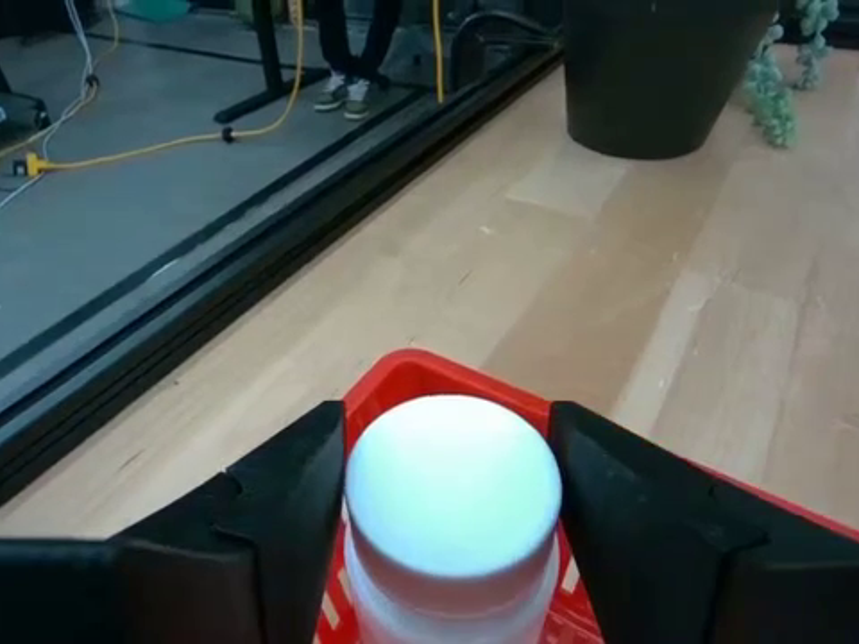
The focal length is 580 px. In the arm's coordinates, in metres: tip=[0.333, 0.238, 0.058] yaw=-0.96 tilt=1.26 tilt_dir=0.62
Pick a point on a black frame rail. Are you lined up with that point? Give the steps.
Black frame rail: at (212, 294)
Spot straight below the gripper: (426, 597)
Gap right in the image: about -0.077 m
Gap up in the image: about 0.111 m
Image right, in the arm's axes = (cos(yaw), sin(yaw)) = (cos(-0.96), sin(-0.96)) = (0.574, -0.819)
Image up, in the arm's axes = (-sin(yaw), cos(yaw)) = (0.819, 0.574)
Move = gap right * image right + gap up * image up = -0.077 * (0.574, -0.819) + 0.111 * (0.819, 0.574) = (0.047, 0.127) m
New position = tip + move = (0.333, 0.238) + (0.047, 0.127) = (0.380, 0.365) m
Length of the move = sqrt(0.047^2 + 0.127^2) = 0.135 m
Lined up (within 0.02 m)? 0.135 >= 0.02, so no
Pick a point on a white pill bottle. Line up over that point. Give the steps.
White pill bottle: at (453, 487)
Spot straight below the gripper: (426, 597)
Gap right in the image: about 0.001 m
Gap up in the image: about -0.021 m, ignoring height (the point only appears above the landing spot because of the viewpoint)
Image right, in the arm's axes = (cos(yaw), sin(yaw)) = (cos(-0.96), sin(-0.96)) = (0.574, -0.819)
Image up, in the arm's axes = (-sin(yaw), cos(yaw)) = (0.819, 0.574)
Move = gap right * image right + gap up * image up = 0.001 * (0.574, -0.819) + (-0.021) * (0.819, 0.574) = (-0.017, -0.013) m
New position = tip + move = (0.333, 0.238) + (-0.017, -0.013) = (0.316, 0.225) m
Length of the move = sqrt((-0.017)^2 + (-0.013)^2) = 0.021 m
Already lined up (within 0.02 m)? 0.021 >= 0.02, so no
